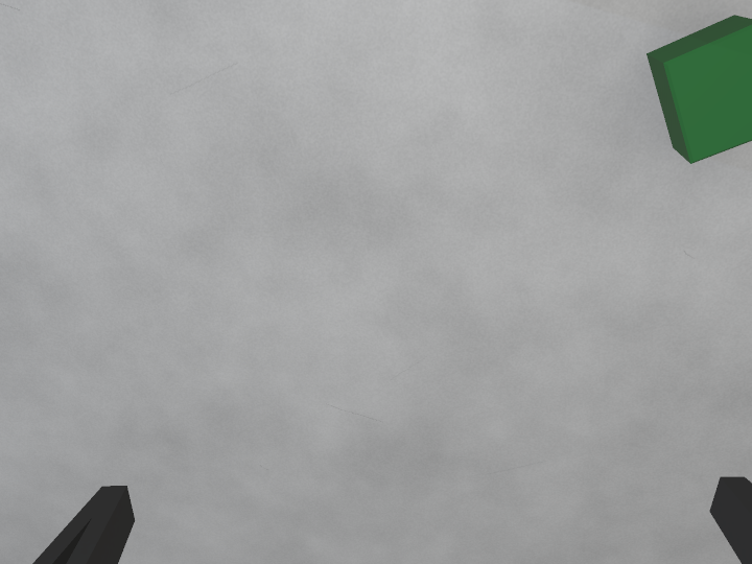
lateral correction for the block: Right.
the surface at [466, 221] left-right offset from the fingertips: Right 23 mm.
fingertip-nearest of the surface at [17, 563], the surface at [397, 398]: The surface at [397, 398].
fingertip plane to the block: 80 mm.
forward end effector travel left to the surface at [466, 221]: 106 mm.
